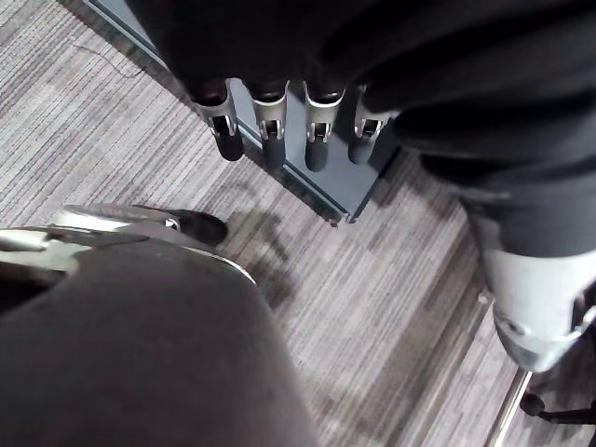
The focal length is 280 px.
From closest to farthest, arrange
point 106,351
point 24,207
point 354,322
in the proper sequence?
point 106,351, point 24,207, point 354,322

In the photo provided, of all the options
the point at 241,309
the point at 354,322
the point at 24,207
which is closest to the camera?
the point at 241,309

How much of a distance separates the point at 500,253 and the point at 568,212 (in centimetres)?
2.2

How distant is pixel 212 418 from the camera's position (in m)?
0.084

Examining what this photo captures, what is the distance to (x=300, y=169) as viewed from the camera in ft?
1.552

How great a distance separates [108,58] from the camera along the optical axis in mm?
515

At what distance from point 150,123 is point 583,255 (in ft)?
2.059

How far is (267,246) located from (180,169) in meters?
0.230

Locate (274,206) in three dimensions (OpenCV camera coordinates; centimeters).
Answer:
(-6.9, -5.5, 60.5)

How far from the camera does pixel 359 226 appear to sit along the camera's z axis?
665 millimetres

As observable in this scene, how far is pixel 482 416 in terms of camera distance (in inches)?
31.21

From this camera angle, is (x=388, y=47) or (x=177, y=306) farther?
(x=177, y=306)

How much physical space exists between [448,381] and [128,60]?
3.370 ft

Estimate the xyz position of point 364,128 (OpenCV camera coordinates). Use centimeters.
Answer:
(2.7, -4.8, 13.2)

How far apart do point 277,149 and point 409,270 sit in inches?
24.84

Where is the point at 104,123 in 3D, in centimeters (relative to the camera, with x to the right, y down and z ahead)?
(-36.6, -19.7, 51.5)

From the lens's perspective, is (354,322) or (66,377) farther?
(354,322)

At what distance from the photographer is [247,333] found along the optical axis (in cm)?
13.0

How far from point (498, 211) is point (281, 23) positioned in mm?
69

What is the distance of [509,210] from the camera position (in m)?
0.071

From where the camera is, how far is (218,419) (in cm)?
8.5

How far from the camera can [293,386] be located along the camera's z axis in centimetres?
13.8
